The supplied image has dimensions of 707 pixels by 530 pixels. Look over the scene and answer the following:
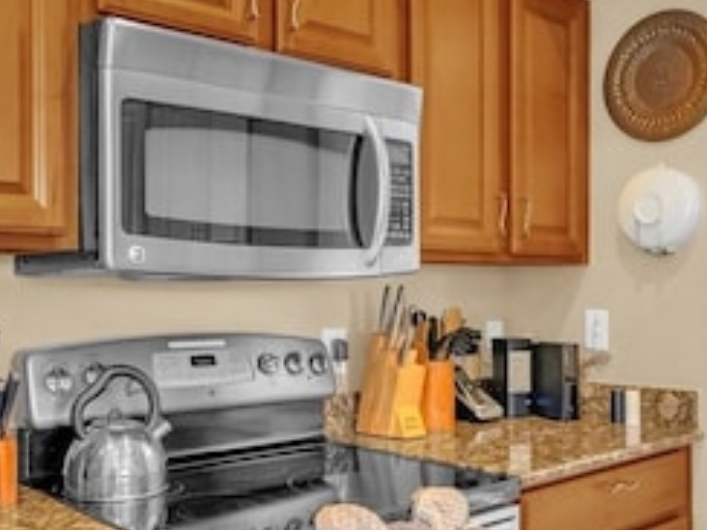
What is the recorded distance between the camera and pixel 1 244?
1488mm

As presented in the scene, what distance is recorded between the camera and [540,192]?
2472 millimetres

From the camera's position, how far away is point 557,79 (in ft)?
8.38

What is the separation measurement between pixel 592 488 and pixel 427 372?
51 centimetres

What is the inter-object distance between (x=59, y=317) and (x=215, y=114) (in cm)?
57

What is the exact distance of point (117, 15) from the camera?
5.25 feet

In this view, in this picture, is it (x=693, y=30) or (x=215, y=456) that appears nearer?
(x=215, y=456)

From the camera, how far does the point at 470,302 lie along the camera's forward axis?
2.72m

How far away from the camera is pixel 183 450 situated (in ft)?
6.23

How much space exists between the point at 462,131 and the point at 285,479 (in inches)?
39.6

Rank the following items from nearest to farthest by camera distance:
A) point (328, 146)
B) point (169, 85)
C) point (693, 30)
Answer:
point (169, 85) < point (328, 146) < point (693, 30)

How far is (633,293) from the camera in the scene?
2516 mm

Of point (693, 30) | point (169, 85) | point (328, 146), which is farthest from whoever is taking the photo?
point (693, 30)

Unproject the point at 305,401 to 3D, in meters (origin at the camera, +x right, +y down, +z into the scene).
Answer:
(-0.12, 0.34, 2.14)

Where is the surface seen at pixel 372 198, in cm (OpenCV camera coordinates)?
(4, -15, 194)

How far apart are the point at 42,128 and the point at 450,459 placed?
1137 millimetres

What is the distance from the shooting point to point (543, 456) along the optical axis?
200cm

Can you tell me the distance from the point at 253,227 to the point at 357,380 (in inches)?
31.7

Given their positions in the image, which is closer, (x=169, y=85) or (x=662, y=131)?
(x=169, y=85)

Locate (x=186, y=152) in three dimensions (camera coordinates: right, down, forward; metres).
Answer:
(-0.32, -0.21, 1.64)

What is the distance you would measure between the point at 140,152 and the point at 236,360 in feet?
2.08

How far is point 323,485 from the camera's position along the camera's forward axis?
1.80 m

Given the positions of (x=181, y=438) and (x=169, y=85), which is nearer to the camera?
(x=169, y=85)
